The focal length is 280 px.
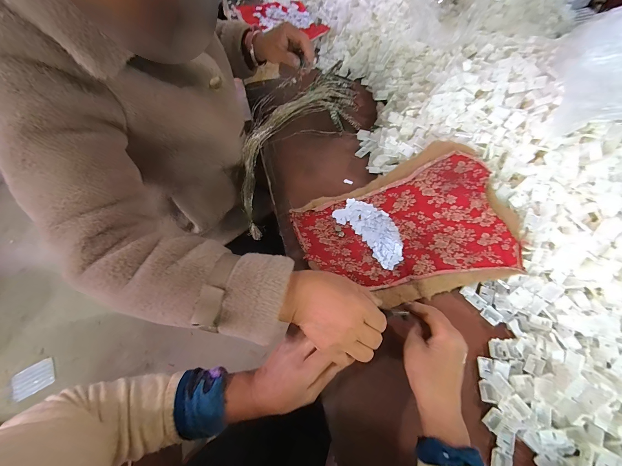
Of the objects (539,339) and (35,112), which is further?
(539,339)

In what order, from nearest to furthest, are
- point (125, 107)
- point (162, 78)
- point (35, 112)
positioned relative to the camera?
1. point (35, 112)
2. point (125, 107)
3. point (162, 78)

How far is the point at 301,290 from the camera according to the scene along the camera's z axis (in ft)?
1.003

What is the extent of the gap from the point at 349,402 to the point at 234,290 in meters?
0.232

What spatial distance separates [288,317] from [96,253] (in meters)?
0.214

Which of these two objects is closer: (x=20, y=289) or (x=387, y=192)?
(x=387, y=192)

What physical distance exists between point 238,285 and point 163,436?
0.673 ft

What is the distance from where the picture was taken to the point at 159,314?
30.2 cm

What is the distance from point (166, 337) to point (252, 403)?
90.2 cm

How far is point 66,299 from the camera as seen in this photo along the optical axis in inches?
43.89

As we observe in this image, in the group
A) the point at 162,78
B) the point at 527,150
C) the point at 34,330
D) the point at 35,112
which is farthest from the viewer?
the point at 34,330

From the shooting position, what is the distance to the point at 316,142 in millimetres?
602

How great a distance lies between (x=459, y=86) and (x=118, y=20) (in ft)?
1.792

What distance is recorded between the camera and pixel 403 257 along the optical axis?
1.516ft

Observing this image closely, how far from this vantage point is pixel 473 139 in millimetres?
464

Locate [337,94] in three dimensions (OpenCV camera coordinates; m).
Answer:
(0.058, -0.300, 0.599)

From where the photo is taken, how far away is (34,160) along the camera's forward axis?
0.281 meters

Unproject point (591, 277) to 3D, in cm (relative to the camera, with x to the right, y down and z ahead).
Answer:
(41.0, 6.5, 40.6)

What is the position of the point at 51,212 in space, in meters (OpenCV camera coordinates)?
(-0.270, -0.021, 0.289)

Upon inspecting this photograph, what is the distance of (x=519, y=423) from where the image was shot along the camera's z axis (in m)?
0.356

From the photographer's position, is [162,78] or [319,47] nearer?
[162,78]

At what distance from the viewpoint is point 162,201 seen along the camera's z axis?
19.98 inches

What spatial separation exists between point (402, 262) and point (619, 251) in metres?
0.292
